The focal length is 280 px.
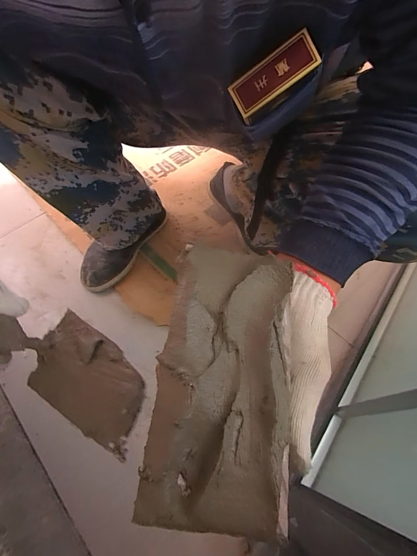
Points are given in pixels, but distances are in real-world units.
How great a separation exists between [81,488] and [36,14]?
1.907ft

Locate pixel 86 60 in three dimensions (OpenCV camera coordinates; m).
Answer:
(-0.102, -0.182, 0.235)

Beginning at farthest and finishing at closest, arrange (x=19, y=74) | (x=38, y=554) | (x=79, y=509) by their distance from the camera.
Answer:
1. (x=79, y=509)
2. (x=38, y=554)
3. (x=19, y=74)

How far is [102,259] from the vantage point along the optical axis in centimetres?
59.9

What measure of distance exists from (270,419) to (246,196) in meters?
0.44

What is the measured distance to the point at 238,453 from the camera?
0.16 metres

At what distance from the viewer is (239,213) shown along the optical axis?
585 mm

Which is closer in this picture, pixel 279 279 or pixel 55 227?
pixel 279 279

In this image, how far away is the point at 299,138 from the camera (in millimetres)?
375

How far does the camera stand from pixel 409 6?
0.504 ft

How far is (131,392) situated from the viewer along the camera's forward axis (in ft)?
0.63

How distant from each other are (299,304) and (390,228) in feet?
0.39

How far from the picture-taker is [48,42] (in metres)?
0.21

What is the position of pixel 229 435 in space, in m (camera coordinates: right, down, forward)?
(0.012, 0.090, 0.160)

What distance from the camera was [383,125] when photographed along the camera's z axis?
227 mm

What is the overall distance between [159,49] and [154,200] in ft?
1.40

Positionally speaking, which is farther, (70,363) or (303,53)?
(70,363)

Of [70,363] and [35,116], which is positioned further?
[35,116]

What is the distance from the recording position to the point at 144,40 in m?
0.18

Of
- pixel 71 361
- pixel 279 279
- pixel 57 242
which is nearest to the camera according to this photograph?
pixel 279 279

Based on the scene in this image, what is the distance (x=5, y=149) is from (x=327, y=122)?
390 mm

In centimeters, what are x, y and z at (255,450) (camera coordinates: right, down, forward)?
(2.7, 9.9, 16.2)

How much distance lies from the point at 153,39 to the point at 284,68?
0.286 feet
